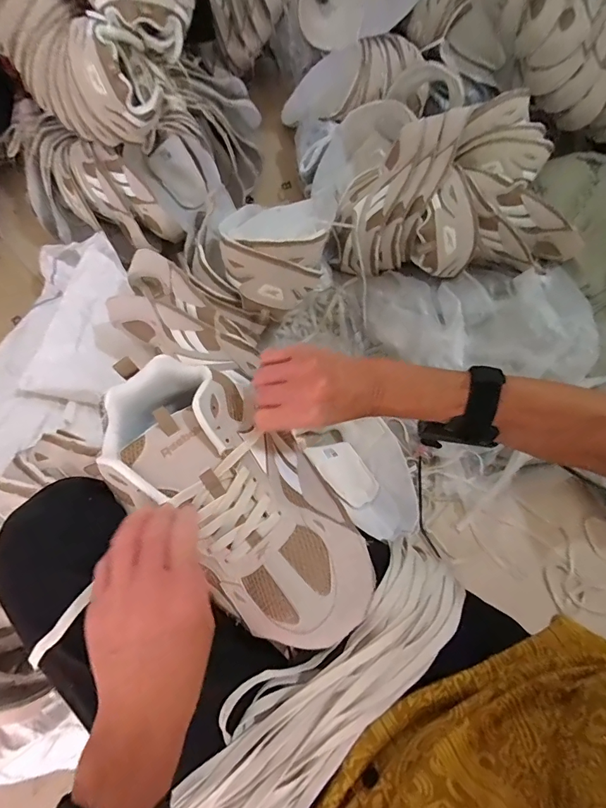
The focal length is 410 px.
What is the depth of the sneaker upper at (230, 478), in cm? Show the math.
Opposite edges: (132, 376), (342, 640)
Physical size ≈ 27.2 cm
Size in pixels = √((342 − 132)² + (640 − 376)²) = 337 px
Distance = focal length × physical size / size in pixels = 410 × 27.2 / 337 = 33.1 cm
